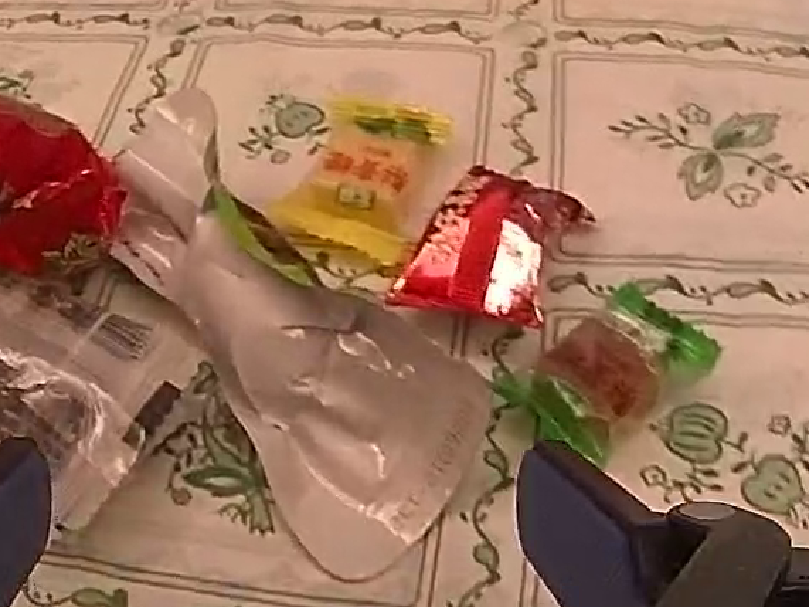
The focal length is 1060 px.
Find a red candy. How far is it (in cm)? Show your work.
Location: (482, 253)
Endpoints: (426, 223), (542, 279)
Size in pixels = √((542 - 426)² + (279 - 223)²) = 129 px
Physical size ≈ 2.8 cm
Depth = focal length × physical size / size in pixels = 1060 × 2.8 / 129 = 23.0 cm
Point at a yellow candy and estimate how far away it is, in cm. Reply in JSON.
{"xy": [369, 176], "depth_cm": 24.6}
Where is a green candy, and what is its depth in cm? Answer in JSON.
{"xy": [612, 358], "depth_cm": 19.9}
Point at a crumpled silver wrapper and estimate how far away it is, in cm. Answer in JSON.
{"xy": [340, 382], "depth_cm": 19.9}
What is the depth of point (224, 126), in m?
0.280
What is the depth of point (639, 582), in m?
0.092
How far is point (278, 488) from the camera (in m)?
0.198
